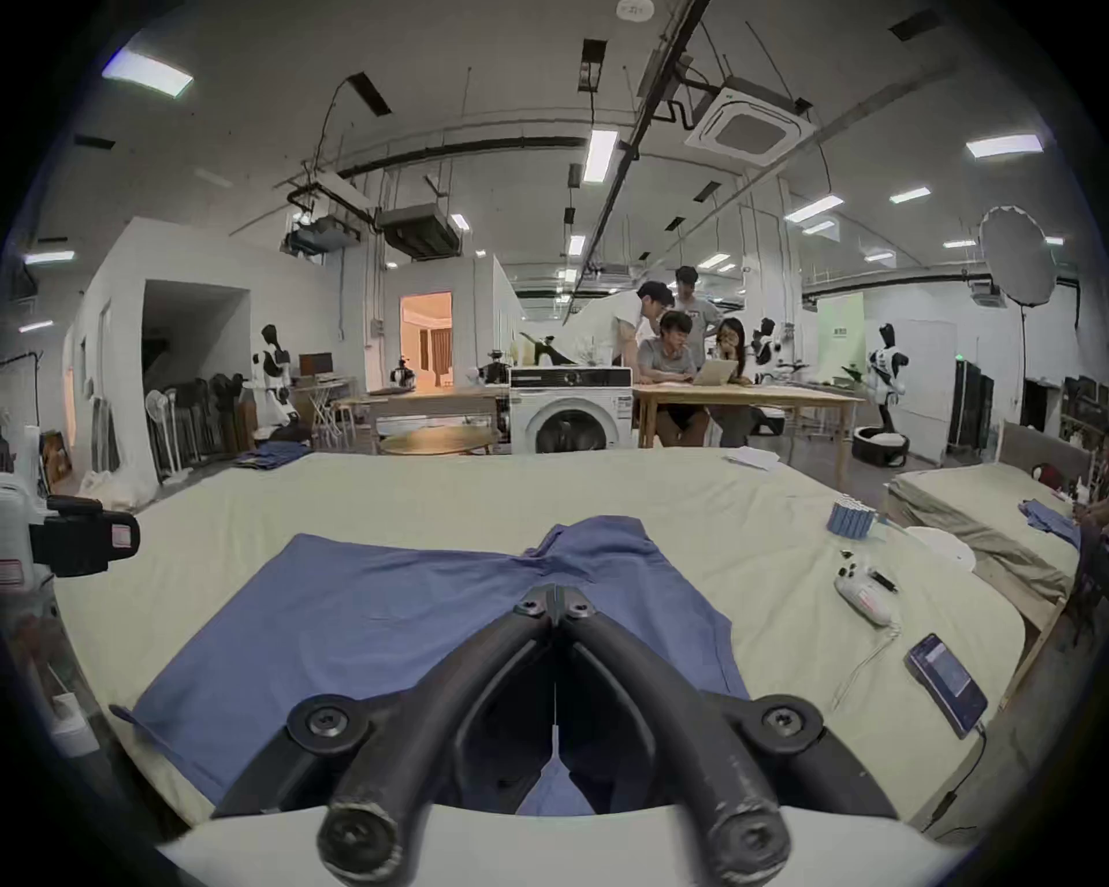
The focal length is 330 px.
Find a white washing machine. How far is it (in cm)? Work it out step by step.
Position in the image: (560, 407)
Opposite edges: (509, 411), (632, 406)
Size in pixels = √((632 - 509)² + (411 - 406)²) = 123 px
True size ≈ 58.1 cm
Depth = focal length · true size / size in pixels = 330 · 58.1 / 123 = 155.9 cm
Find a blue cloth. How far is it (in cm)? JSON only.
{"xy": [332, 617], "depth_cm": 31.3}
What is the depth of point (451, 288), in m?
5.797
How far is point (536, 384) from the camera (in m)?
1.495
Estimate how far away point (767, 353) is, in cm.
352.5
